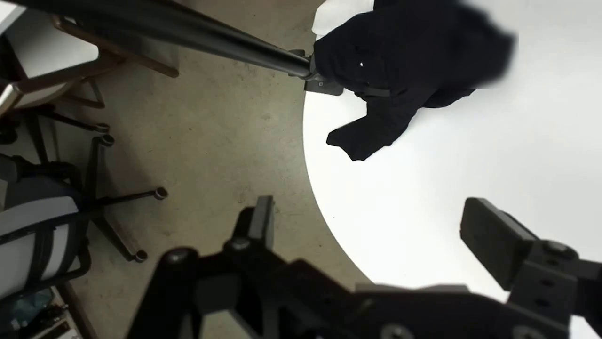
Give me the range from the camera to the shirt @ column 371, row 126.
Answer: About 26.0in.
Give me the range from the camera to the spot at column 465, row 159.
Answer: About 27.9in.
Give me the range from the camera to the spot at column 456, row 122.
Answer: About 27.6in.
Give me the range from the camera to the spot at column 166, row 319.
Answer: About 3.3in.
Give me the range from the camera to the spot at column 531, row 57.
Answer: About 25.4in.
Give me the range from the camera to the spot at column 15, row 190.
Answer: About 46.6in.
